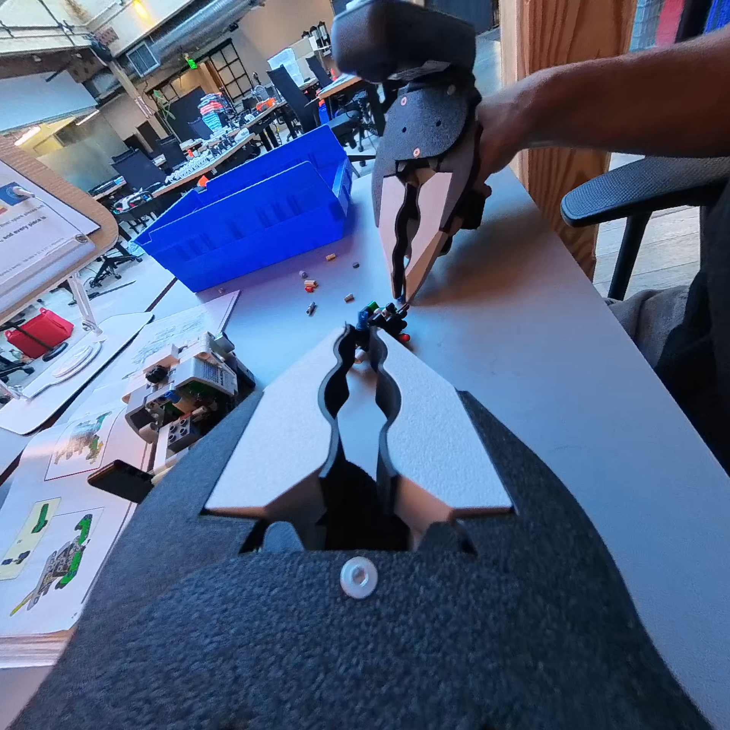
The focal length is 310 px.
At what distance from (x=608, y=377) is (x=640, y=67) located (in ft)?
0.796

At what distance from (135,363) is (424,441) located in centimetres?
44.7

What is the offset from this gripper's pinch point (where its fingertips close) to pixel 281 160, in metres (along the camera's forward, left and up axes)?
(0.371, 0.143, 0.336)

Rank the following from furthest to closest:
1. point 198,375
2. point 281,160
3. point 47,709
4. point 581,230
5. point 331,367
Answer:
point 581,230, point 281,160, point 198,375, point 331,367, point 47,709

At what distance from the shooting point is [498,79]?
3.348 meters

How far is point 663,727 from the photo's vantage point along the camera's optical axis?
3.8 cm

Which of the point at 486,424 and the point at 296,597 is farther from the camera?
the point at 486,424

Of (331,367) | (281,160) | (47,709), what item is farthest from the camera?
(281,160)

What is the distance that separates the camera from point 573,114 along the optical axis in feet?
0.810

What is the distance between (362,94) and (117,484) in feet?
12.839

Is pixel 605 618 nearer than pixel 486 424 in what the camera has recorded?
Yes

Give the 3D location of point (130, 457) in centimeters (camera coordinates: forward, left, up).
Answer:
(25.6, 19.6, -7.7)

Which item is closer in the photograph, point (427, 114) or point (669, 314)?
point (427, 114)

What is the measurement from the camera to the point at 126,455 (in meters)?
0.258

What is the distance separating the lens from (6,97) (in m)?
4.693

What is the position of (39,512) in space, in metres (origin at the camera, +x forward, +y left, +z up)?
(0.263, 0.279, -0.127)

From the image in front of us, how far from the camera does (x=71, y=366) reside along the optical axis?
448 mm

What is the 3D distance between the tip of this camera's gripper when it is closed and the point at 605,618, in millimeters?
124

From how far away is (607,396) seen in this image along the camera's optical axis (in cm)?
16.5

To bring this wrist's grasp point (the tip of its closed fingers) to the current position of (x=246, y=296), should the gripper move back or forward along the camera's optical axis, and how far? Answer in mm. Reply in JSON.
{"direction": "forward", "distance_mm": 266}

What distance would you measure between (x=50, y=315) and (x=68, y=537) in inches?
164.17

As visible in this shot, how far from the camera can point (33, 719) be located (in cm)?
4.0

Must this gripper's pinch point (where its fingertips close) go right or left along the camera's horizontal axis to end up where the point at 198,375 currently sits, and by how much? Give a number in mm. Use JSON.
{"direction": "left", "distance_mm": 115}

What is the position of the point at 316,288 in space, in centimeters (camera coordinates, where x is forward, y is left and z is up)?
(36.1, 5.8, 9.0)

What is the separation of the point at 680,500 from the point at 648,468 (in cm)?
1.5

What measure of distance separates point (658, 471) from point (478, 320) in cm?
13.6

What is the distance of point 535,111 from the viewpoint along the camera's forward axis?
0.246 metres
